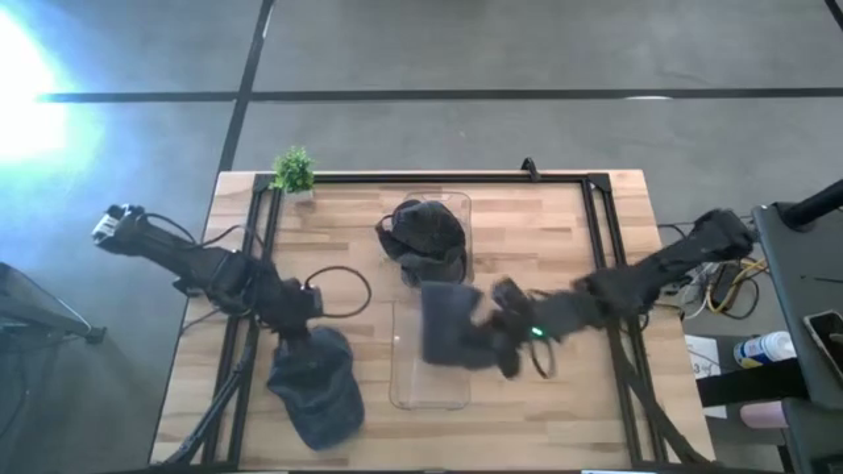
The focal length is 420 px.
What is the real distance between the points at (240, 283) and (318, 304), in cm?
15.0
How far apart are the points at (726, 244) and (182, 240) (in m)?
0.844
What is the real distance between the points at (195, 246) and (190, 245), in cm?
0.9
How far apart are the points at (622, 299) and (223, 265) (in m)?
0.609
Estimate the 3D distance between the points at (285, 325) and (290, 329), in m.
0.016
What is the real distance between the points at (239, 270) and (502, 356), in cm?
42.5
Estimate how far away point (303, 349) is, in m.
0.746
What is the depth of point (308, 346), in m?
0.842
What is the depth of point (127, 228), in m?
0.671
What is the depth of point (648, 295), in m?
0.869
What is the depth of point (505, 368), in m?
0.614
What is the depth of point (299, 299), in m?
0.682
